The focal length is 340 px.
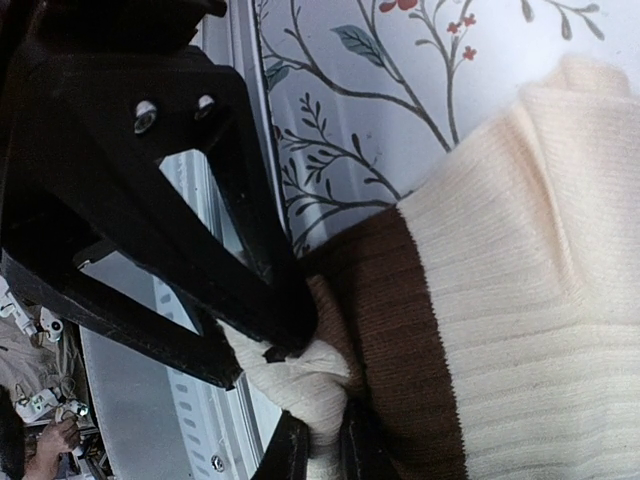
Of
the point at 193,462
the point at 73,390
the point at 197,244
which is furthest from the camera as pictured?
the point at 73,390

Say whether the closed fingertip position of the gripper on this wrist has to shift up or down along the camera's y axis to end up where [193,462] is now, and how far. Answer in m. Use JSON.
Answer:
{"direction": "down", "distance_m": 0.092}

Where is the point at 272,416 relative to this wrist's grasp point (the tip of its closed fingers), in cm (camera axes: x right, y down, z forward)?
(-2.1, 2.1, 3.3)

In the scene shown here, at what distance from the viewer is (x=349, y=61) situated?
10.3 centimetres

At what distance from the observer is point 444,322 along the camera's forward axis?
71 millimetres

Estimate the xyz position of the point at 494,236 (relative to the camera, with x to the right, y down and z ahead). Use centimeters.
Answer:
(3.5, 0.0, 6.3)

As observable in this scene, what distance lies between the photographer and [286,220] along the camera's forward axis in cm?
12.2

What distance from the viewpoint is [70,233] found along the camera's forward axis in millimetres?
73

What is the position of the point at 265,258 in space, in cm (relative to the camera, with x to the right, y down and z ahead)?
(-1.4, 0.5, 8.6)

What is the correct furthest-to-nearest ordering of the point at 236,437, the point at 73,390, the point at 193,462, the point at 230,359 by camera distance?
the point at 73,390, the point at 193,462, the point at 236,437, the point at 230,359

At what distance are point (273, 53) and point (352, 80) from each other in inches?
1.93

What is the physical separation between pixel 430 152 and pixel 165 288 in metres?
0.169

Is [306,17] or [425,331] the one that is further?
[306,17]

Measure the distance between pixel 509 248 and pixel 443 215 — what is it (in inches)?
0.69

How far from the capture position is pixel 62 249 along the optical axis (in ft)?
0.227

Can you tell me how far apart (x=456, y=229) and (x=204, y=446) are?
18.2cm

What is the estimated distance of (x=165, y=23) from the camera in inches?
2.81

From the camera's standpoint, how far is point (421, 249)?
0.077 m

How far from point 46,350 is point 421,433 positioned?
0.967 metres

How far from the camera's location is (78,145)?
0.154 feet

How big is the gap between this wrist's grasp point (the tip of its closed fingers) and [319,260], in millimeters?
46

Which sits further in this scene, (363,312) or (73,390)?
(73,390)

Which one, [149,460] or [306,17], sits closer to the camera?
[306,17]

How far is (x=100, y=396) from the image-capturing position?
37.6cm

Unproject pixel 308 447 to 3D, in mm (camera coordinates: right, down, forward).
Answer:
(-3, 49, 69)

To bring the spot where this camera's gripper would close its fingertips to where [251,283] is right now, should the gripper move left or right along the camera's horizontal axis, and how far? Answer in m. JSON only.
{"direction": "left", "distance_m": 0.017}

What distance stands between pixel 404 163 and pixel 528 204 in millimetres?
40
